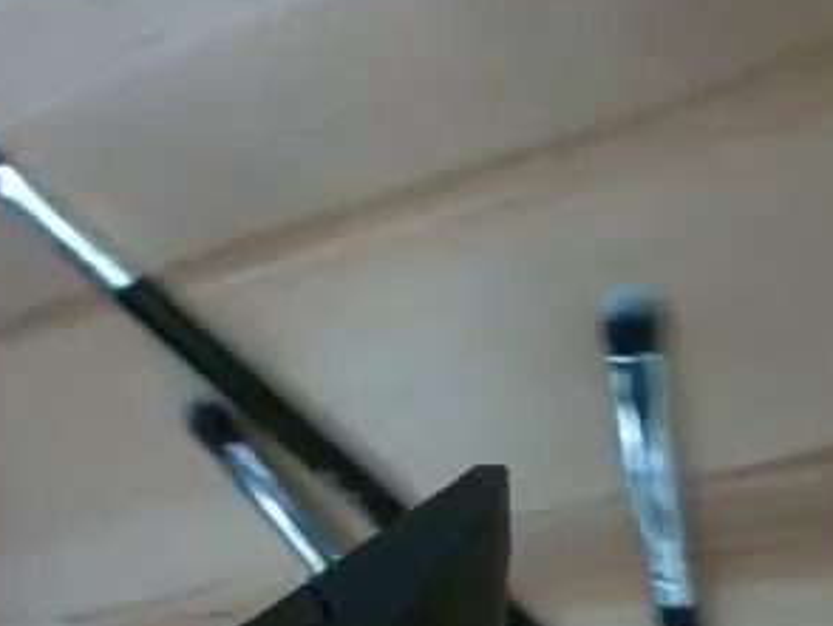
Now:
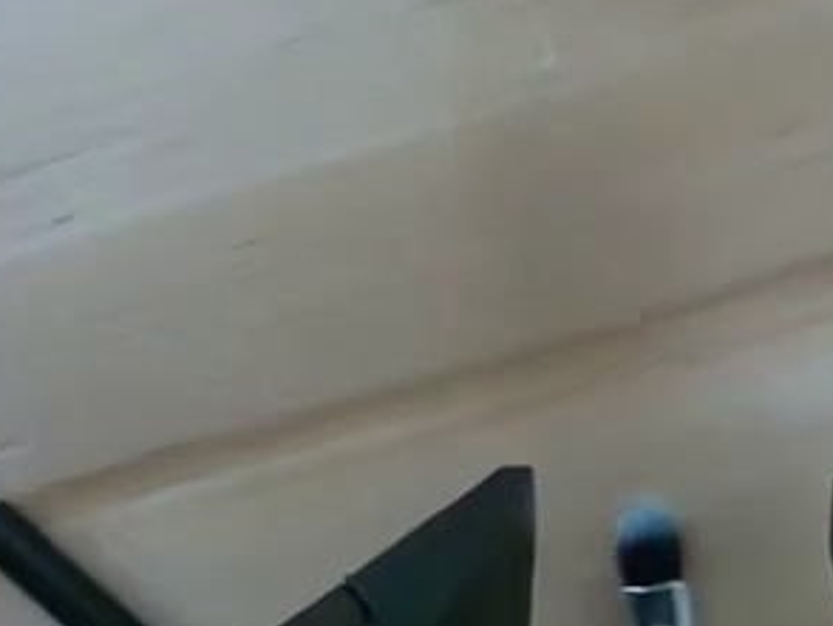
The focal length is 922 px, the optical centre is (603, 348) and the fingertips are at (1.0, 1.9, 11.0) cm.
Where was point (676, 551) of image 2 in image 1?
[656, 327]
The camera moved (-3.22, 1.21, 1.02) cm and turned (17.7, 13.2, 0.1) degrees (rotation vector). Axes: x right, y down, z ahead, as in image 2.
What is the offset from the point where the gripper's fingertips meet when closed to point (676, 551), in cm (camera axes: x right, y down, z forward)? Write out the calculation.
Same point in image 1: (656, 327)
Lens distortion: small
Without the rotation = (656, 327) rotated by (-17.7, -13.2, -0.1) degrees = (438, 622)
Disparity in x = 438 - 676 = -238 px
Pixels from centre = 438 - 603 = -165 px
Depth = (focal length * move right - pixels from centre * move ahead) / disparity = (922 * (-3.22) - (-165) * 1.02) / (-238) = (-2968.84 - (-168.3)) / (-238) = -2800.54 / (-238) = 11.8 cm
Right of the camera = (x - centre x) * depth / focal length = (676 - 603) * 11.8 / 922 = 0.9 cm
Down from the camera = (y - centre y) * depth / focal length = (551 - 348) * 11.8 / 922 = 2.6 cm
From the fingertips = (right, down, depth) - fingertips = (0.9, 2.6, 11.8) - (1.0, 1.9, 11.0) = (-0.1, 0.7, 0.8) cm
Between the fingers? maybe
